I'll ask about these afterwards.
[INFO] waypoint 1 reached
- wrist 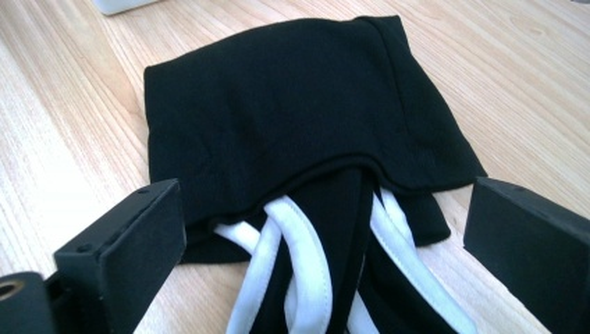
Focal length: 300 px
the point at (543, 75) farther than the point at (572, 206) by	0.052 metres
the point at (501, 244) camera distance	0.075 metres
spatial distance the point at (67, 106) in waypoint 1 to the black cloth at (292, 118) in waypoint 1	0.135 metres
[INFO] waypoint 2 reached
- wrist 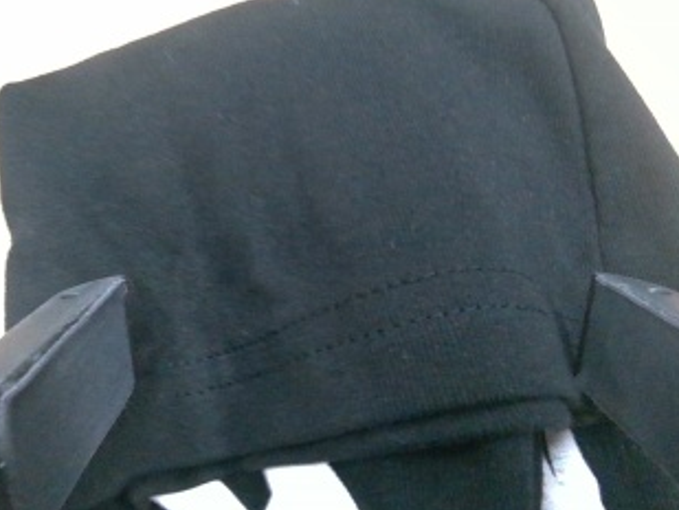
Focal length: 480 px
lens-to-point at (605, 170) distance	0.102 metres
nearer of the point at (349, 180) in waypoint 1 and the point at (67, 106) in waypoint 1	the point at (349, 180) in waypoint 1
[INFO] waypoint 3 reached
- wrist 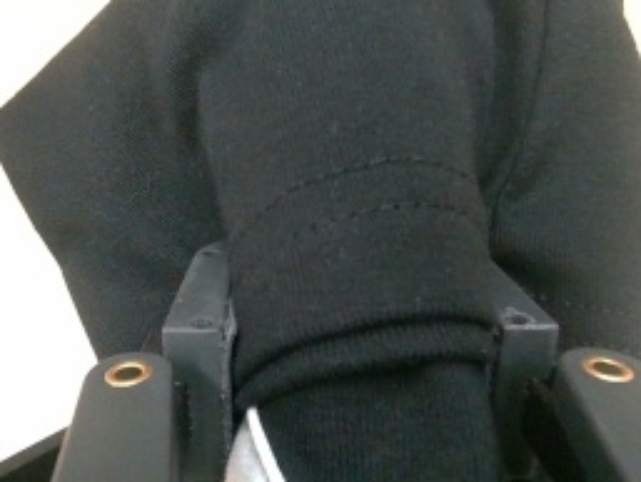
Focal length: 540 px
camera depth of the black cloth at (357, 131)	0.078 metres
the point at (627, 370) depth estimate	0.069 metres
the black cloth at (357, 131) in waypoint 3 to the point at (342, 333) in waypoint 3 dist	0.029 metres
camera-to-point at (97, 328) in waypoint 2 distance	0.072 metres
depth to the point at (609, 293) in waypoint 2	0.081 metres
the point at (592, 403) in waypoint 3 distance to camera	0.062 metres
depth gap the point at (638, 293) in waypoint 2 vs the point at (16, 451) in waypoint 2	0.025 metres
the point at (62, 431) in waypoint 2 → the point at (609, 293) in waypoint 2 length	0.086 metres
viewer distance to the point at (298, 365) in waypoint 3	0.068 metres
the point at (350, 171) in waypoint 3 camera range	0.077 metres
